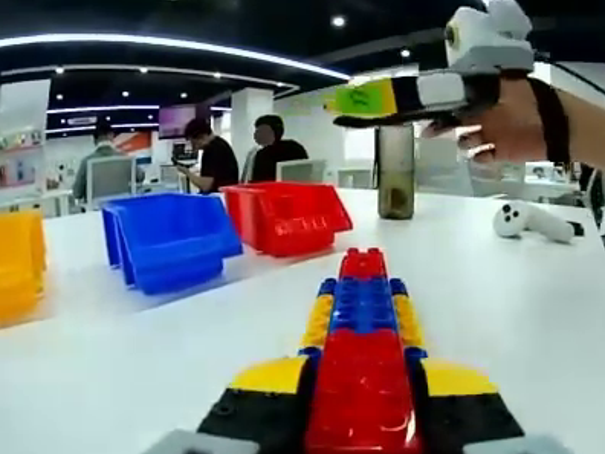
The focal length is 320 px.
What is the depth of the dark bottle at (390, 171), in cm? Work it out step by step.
Actual size ≈ 7.4 cm
Edges: (376, 171), (414, 171)
Apparent size = 414 - 376 = 38 px
Distance from the camera = focal length · actual size / apparent size = 320 · 7.4 / 38 = 62.3 cm
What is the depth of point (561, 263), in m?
0.32
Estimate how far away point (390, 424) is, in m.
0.07
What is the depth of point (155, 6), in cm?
248.0
